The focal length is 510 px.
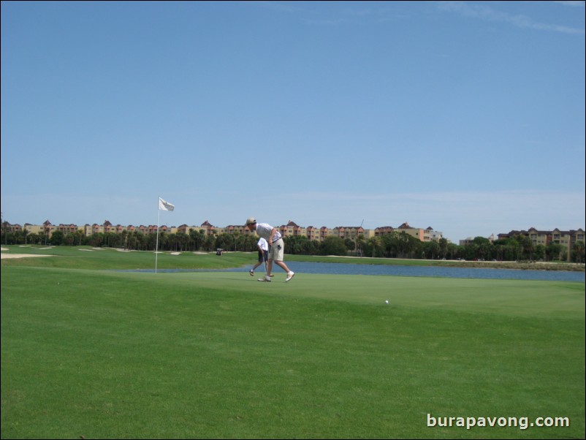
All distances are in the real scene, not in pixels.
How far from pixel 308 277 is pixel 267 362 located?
11028mm

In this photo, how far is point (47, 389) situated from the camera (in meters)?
6.27

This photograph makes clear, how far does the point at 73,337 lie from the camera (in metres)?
8.39

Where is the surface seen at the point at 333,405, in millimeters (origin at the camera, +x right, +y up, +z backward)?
(502, -2294, -6266)

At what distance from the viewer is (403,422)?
5902mm

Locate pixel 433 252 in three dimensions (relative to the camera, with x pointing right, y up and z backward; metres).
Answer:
(15.53, -3.59, -55.84)

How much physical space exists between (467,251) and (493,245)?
17333mm

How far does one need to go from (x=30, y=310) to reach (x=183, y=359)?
399cm

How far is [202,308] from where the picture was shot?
37.1 ft

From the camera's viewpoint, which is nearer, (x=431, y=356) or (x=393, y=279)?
(x=431, y=356)

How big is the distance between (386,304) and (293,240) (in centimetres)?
1528

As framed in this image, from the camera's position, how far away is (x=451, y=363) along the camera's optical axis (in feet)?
27.3

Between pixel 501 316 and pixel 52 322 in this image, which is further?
pixel 501 316

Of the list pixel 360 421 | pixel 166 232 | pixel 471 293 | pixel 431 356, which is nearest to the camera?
pixel 360 421

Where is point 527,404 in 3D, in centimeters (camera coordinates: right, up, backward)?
(307, -242, -664)

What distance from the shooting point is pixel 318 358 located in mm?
8195

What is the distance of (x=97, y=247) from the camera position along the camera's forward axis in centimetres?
7675

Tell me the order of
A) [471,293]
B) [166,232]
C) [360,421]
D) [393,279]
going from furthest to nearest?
[166,232]
[393,279]
[471,293]
[360,421]

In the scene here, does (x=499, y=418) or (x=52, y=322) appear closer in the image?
(x=499, y=418)

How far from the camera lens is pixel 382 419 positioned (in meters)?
5.92

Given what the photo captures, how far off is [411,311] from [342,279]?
6.74m

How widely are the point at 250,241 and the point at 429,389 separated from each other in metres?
25.6

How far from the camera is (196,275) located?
1783cm
